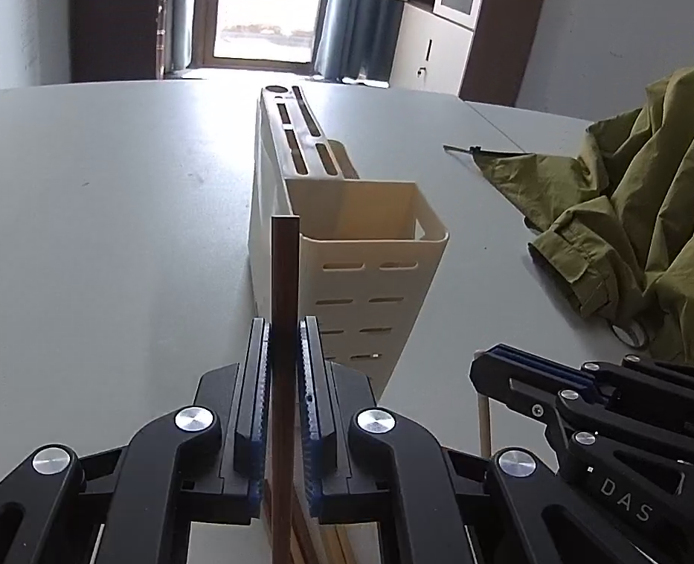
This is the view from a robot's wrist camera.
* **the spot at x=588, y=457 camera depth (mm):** 114
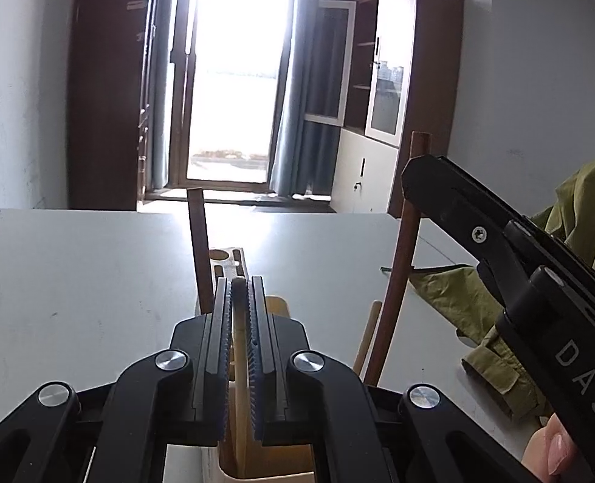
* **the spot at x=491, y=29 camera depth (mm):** 1741
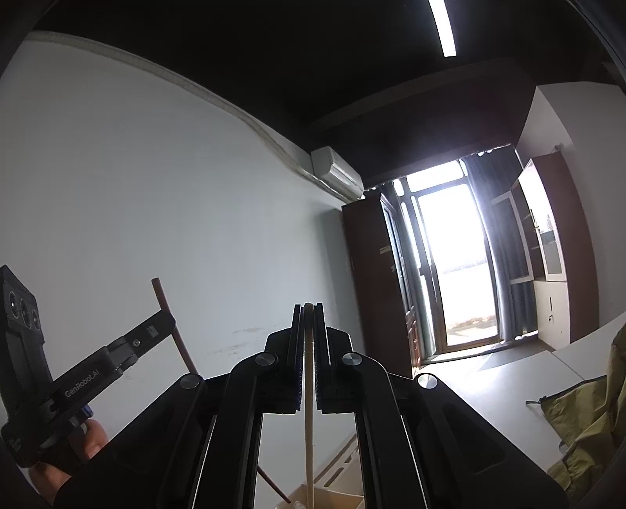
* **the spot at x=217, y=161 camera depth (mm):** 1148
